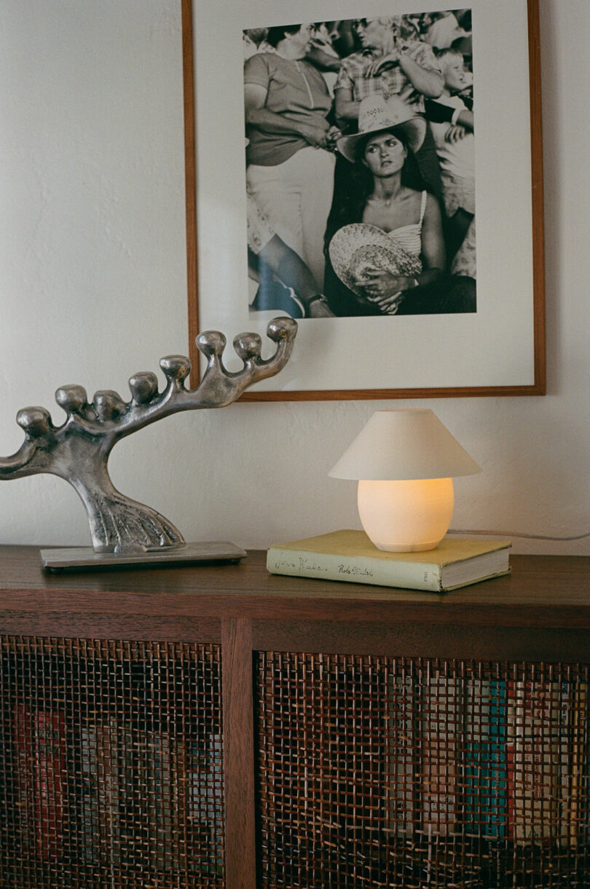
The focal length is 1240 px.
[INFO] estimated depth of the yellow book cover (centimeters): 163
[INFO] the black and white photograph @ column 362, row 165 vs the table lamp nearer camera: table lamp
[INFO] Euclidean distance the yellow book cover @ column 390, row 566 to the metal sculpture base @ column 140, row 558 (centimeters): 38
